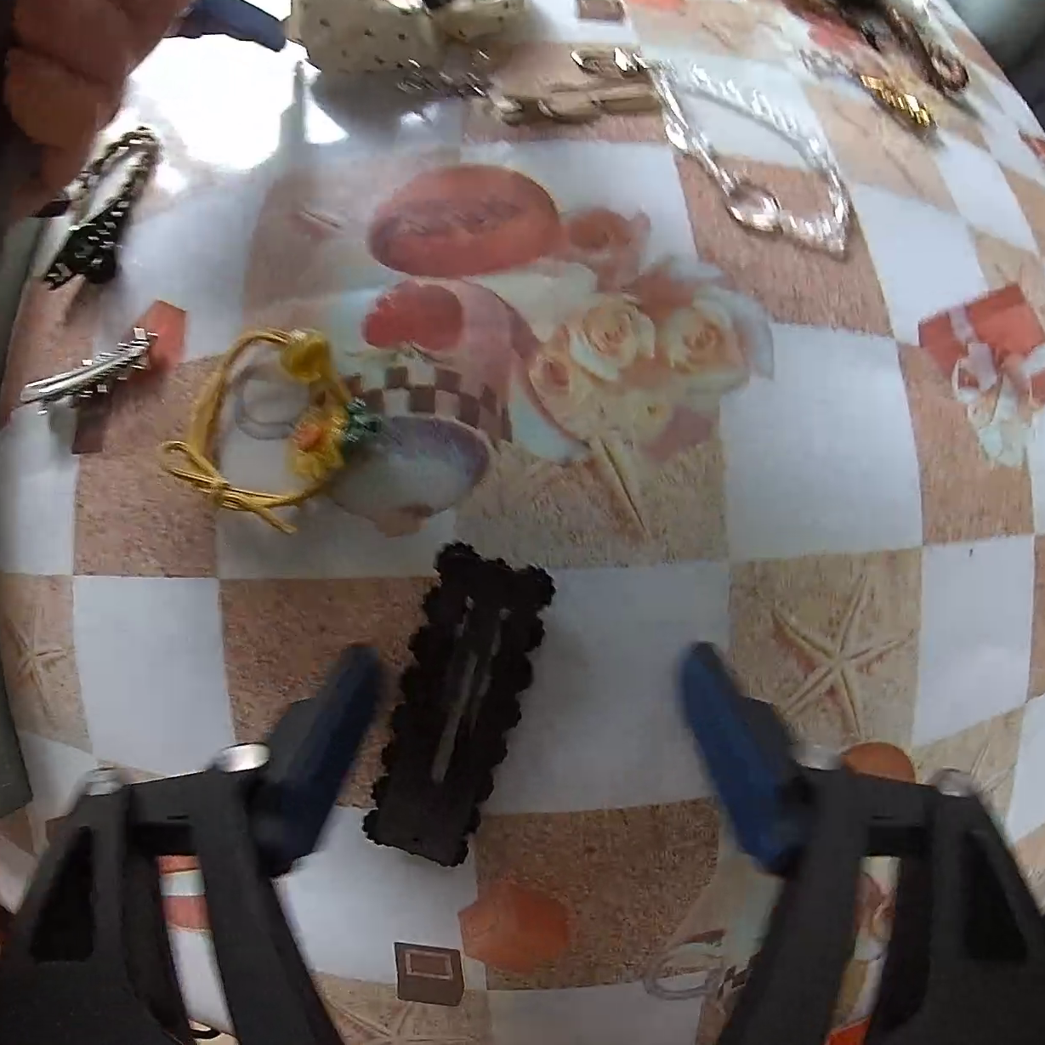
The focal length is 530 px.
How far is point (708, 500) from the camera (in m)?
0.124
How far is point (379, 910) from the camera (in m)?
0.115
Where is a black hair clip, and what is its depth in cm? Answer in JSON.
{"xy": [468, 670], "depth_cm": 11.4}
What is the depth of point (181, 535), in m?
0.123
